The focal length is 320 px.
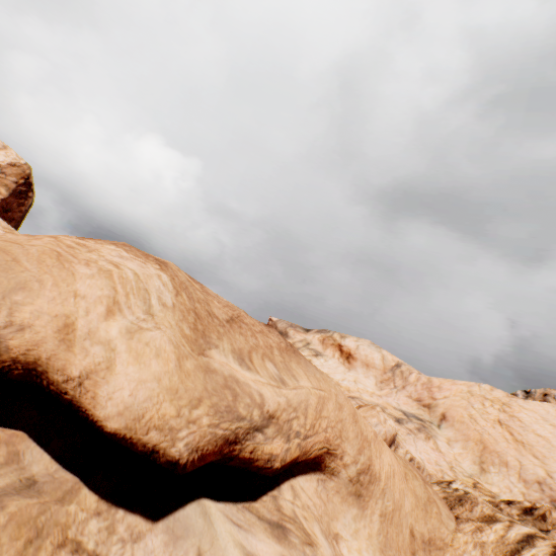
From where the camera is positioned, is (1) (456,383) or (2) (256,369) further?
(1) (456,383)

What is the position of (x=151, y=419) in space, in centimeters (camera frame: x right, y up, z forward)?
(-170, -193, 450)

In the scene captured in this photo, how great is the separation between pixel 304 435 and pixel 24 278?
17.5 ft

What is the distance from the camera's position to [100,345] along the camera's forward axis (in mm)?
4645

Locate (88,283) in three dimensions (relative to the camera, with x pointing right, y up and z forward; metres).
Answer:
(-2.83, -0.08, 4.99)

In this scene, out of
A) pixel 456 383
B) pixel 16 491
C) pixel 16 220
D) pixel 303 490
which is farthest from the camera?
pixel 16 220

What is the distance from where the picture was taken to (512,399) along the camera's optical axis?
75.1 feet

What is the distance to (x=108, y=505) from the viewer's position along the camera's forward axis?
479cm

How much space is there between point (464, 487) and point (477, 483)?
244 inches

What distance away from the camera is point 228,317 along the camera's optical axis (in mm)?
7245

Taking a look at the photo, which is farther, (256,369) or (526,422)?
(526,422)

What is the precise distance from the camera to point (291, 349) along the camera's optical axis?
330 inches

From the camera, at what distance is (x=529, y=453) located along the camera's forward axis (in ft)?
60.5

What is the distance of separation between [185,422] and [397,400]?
25.2 m

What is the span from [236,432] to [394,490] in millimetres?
5454

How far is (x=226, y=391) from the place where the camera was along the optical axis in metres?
5.37

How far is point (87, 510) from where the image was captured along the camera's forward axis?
4.53 metres

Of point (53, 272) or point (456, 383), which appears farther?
point (456, 383)

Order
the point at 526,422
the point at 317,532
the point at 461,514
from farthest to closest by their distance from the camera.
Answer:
the point at 526,422 → the point at 461,514 → the point at 317,532

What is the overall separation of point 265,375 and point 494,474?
19.4 metres

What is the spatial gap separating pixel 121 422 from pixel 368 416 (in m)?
10.9

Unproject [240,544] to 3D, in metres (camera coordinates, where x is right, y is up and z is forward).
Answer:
(-0.58, -4.26, 5.27)

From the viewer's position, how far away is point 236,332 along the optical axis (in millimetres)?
7199
